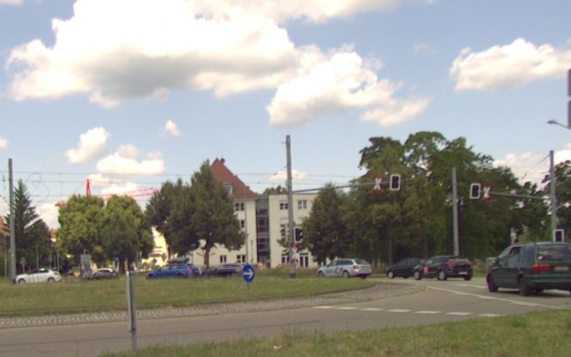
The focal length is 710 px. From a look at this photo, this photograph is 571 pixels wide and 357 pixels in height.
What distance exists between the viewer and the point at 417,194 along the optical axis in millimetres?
66955

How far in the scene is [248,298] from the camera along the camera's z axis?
2102 cm

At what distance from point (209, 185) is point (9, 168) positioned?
31120 mm

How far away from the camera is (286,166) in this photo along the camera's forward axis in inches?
1760

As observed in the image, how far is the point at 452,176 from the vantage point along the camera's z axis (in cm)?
7054

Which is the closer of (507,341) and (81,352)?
(507,341)

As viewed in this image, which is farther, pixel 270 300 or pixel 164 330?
pixel 270 300

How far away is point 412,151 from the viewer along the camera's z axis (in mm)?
72177

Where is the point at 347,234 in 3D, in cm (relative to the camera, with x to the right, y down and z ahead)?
(637, 594, 7945)

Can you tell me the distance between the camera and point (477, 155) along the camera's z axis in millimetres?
83533

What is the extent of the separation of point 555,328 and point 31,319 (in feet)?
35.9

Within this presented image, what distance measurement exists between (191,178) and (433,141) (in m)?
24.7

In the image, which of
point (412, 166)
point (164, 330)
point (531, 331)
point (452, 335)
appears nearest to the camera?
point (452, 335)

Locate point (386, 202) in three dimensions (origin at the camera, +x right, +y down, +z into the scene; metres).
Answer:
(8.66, 2.20, 66.65)

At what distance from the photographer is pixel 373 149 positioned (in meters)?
74.5

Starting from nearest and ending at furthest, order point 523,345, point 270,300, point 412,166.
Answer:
point 523,345 < point 270,300 < point 412,166

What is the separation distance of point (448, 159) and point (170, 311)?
58.5m

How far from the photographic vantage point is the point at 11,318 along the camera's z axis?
634 inches

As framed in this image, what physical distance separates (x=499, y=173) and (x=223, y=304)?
6968 cm

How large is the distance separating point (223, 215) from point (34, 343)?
61956 mm

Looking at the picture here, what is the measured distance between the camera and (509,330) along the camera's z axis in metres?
11.2

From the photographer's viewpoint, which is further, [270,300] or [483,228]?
[483,228]

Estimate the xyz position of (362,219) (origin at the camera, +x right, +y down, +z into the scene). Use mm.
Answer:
(6854, 3793, 68516)
